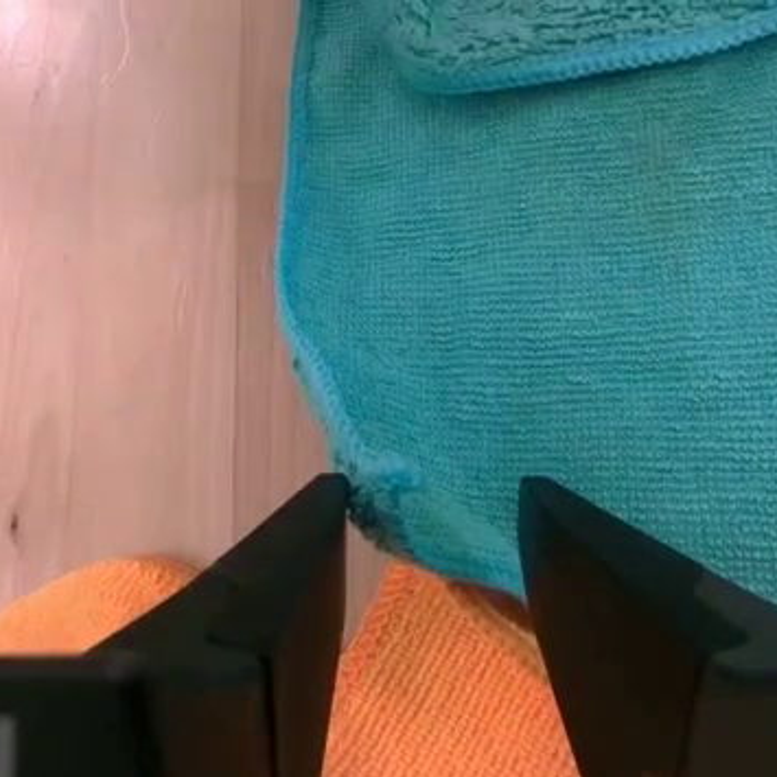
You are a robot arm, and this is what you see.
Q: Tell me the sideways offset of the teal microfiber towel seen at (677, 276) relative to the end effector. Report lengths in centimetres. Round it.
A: 5 centimetres right.
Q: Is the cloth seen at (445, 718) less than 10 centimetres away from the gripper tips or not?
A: Yes.
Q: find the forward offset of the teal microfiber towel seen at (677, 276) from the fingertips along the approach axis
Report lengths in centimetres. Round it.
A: 5 centimetres.
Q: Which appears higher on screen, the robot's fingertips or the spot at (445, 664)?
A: The robot's fingertips.
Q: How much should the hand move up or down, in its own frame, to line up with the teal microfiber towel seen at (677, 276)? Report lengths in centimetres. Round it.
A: 3 centimetres up.
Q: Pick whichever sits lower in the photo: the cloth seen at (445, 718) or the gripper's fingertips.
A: The cloth seen at (445, 718).
